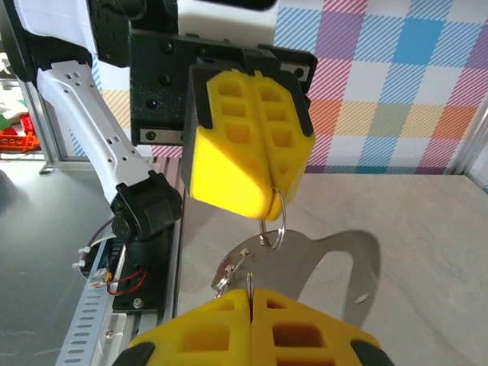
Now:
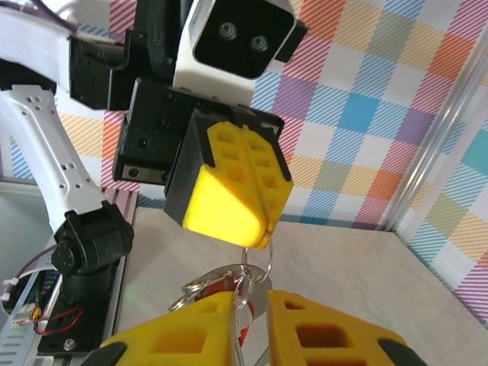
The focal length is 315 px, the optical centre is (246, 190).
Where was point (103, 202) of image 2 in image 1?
[149, 172]
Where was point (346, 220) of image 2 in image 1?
[408, 166]
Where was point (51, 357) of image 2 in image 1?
[124, 314]
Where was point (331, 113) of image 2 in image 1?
[383, 47]
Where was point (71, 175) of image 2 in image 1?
[117, 148]
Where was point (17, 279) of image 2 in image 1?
[89, 247]
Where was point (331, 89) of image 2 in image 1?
[381, 18]
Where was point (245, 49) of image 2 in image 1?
moved
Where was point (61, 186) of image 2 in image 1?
[109, 160]
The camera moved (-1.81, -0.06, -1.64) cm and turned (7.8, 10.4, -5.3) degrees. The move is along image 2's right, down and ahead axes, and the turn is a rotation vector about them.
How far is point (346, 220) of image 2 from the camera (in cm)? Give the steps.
Same point in image 1: (408, 166)
Lens distortion: small
Without the rotation = (408, 166) rotated by (-7.8, -10.4, 5.3) degrees = (341, 221)
Shift in x = 341 - 346 = -5 px, too small to triangulate
Depth ≈ 93.2 cm
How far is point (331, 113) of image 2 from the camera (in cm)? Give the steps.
Same point in image 1: (383, 47)
Lens distortion: small
Without the rotation = (383, 47) rotated by (-7.8, -10.4, 5.3) degrees = (324, 112)
Shift in x = 324 - 331 = -7 px, too small to triangulate
Depth ≈ 74.5 cm
